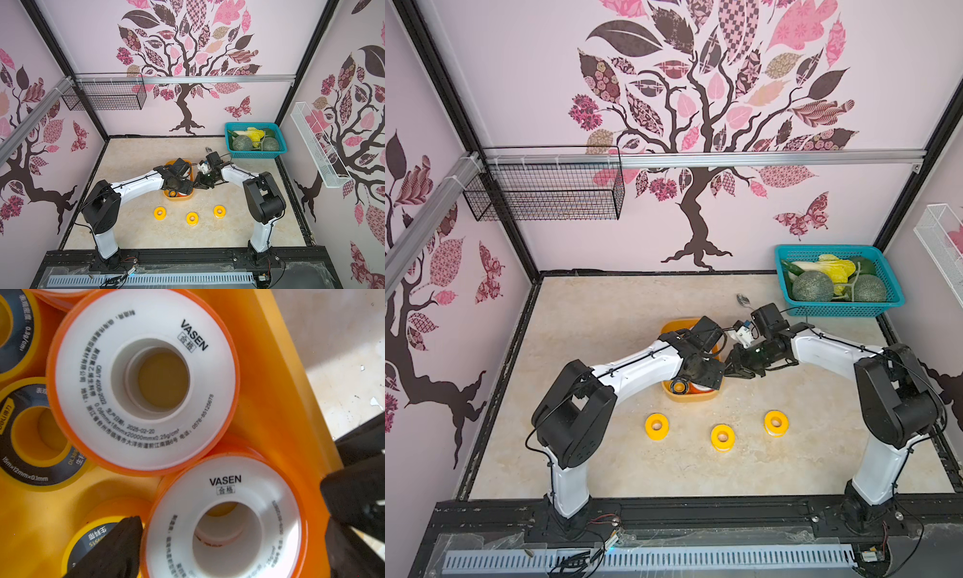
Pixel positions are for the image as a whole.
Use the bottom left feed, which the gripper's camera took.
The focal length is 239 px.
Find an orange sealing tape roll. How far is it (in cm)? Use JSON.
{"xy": [224, 566], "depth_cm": 10.1}
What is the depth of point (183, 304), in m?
0.09
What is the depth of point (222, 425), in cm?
9.6
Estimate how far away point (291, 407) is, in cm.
9.8
